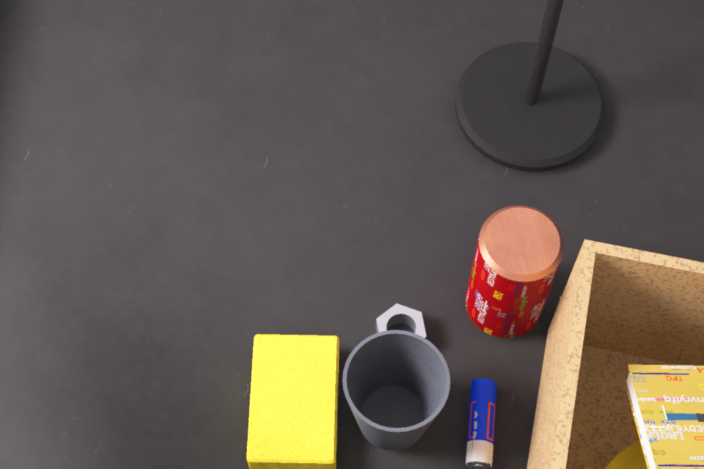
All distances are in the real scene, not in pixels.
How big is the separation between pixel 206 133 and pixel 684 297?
18.16 inches

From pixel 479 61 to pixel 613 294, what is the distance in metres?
0.31

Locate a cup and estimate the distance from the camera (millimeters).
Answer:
[395,387], 951 millimeters

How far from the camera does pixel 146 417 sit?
0.94 metres

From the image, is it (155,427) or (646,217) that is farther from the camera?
(646,217)

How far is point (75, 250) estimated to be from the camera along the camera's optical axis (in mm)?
1013

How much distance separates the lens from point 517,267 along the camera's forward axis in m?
0.87

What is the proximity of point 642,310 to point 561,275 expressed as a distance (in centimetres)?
12.5

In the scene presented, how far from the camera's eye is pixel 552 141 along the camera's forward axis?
1.04m

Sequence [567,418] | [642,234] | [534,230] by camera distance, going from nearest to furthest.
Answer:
[567,418] → [534,230] → [642,234]

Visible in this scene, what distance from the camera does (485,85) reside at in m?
1.07

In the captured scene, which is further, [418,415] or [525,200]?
[525,200]

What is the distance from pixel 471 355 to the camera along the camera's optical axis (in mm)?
969

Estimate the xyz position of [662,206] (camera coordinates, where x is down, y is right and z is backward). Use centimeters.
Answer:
(-2.5, 28.0, -103.5)

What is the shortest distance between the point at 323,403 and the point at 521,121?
329 mm

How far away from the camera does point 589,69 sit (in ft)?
3.62

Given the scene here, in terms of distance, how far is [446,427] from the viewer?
3.083 feet

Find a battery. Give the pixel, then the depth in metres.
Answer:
(481, 423), 0.919 metres

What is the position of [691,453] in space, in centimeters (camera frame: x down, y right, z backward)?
(14.4, 22.3, -75.5)
